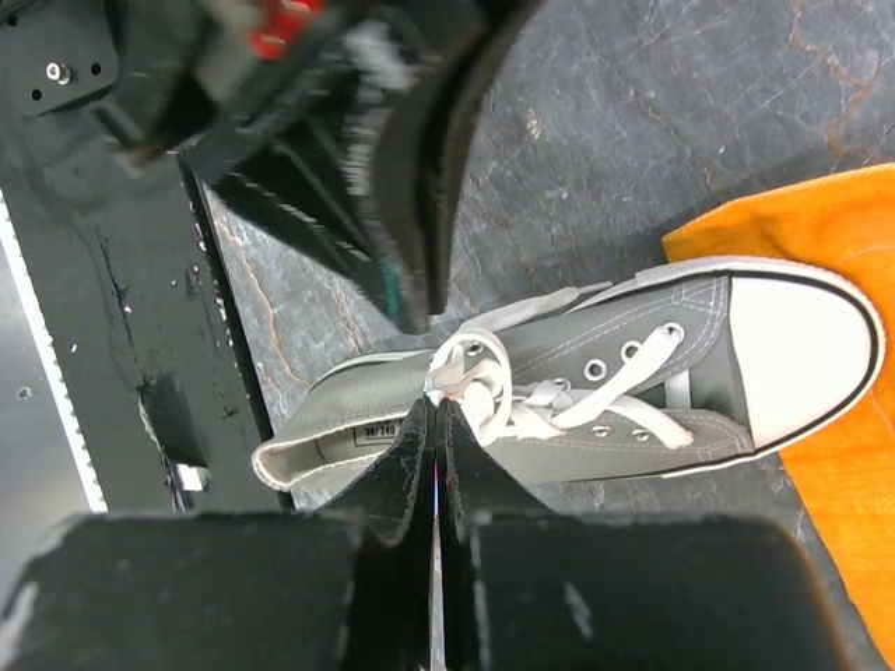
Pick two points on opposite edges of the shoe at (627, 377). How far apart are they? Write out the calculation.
Real span ≈ 24.0 cm
Edge pixels: (273, 439), (882, 333)
Apparent span = sqrt((882 - 273)^2 + (439 - 333)^2) = 618 px
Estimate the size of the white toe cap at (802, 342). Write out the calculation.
Real span ≈ 5.9 cm
Edge pixels: (790, 281), (820, 424)
Apparent span = sqrt((820 - 790)^2 + (424 - 281)^2) = 146 px
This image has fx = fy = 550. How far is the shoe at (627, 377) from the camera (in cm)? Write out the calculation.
Depth = focal length * real span / apparent span = 550 * 24.0 / 618 = 21.4 cm
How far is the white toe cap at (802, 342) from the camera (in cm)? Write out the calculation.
Depth = focal length * real span / apparent span = 550 * 5.9 / 146 = 22.2 cm
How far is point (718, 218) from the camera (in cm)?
23.7
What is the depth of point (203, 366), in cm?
30.6
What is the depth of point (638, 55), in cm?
24.3
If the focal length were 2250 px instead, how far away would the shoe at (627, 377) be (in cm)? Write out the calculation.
Depth = focal length * real span / apparent span = 2250 * 24.0 / 618 = 87.4 cm
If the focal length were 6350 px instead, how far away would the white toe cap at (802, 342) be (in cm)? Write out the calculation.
Depth = focal length * real span / apparent span = 6350 * 5.9 / 146 = 256.6 cm
